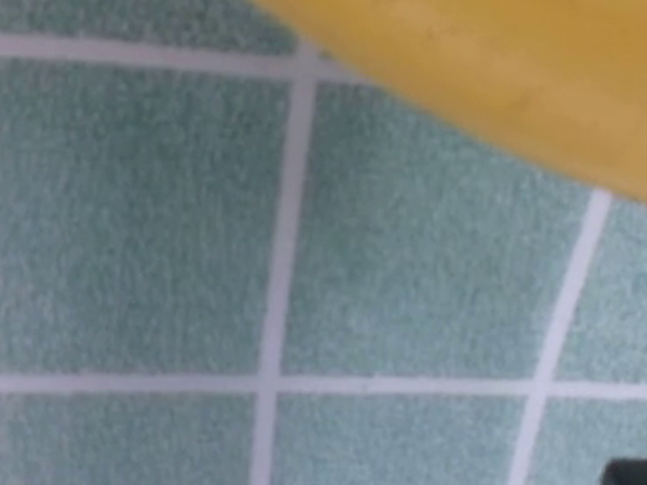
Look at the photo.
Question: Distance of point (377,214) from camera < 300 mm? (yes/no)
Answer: Yes

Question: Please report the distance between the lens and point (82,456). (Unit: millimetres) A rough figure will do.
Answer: Approx. 150 mm

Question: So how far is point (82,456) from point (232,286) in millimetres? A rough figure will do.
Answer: Approx. 36 mm

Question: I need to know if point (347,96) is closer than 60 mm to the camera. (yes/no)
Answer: No

